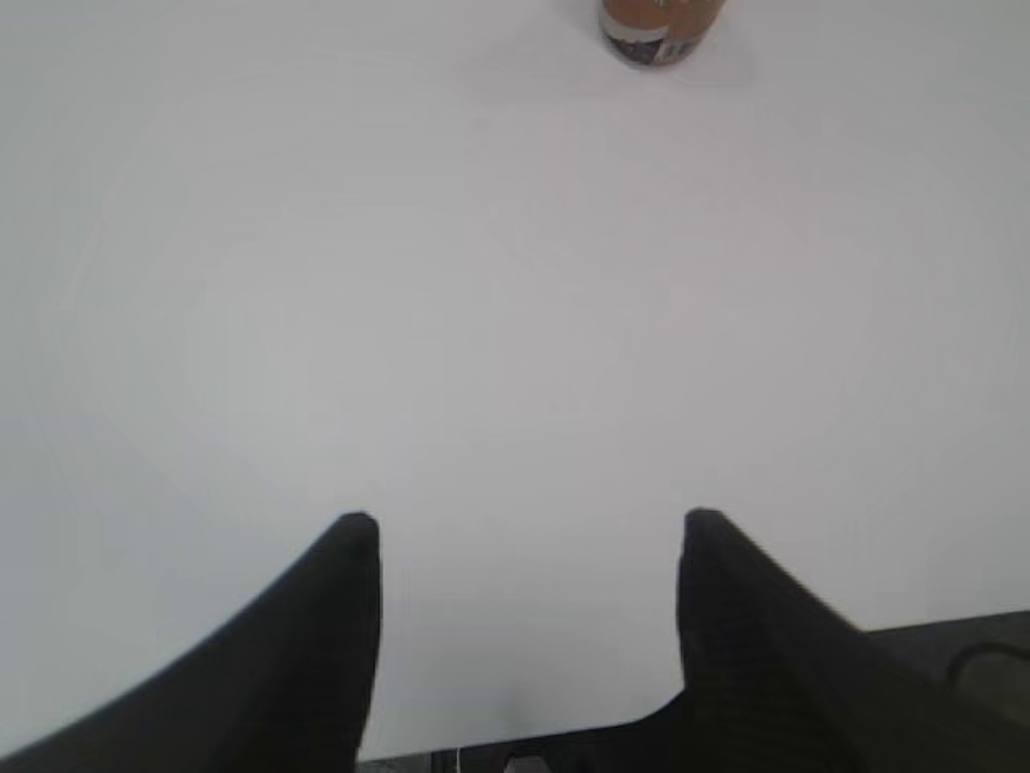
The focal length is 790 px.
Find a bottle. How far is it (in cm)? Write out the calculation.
Pixel: (652, 33)
Opposite edges: (604, 33), (704, 33)
Size in pixels = 704 - 604 = 100 px
Real size: about 4.8 cm
Depth = focal length * real size / size in pixels = 790 * 4.8 / 100 = 37.9 cm
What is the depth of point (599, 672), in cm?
33.4
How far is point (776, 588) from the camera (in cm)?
9.3
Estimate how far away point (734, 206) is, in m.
0.394
